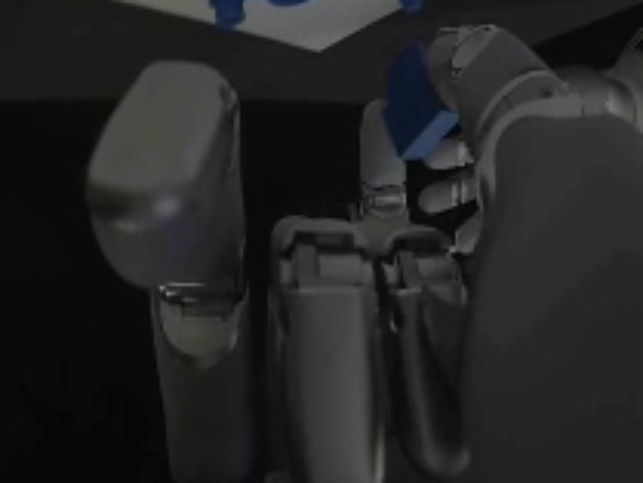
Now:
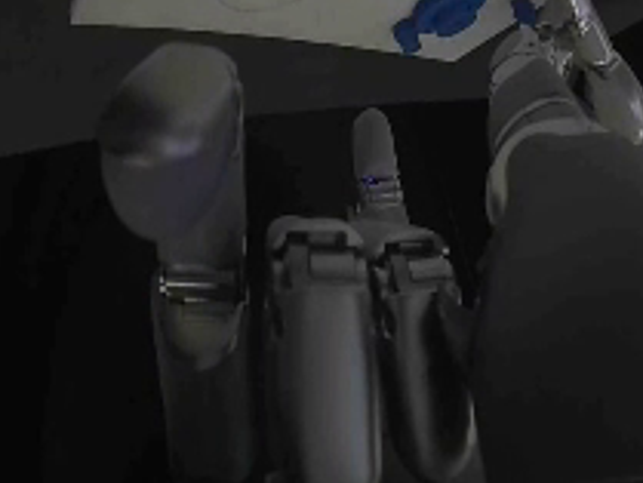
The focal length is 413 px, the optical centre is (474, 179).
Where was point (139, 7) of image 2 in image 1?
out of view
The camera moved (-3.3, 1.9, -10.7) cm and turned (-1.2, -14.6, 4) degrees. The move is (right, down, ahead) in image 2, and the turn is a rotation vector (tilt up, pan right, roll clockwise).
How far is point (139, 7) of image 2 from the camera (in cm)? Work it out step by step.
In image 1: out of view, so can't triangulate
Estimated depth ≈ 15.5 cm
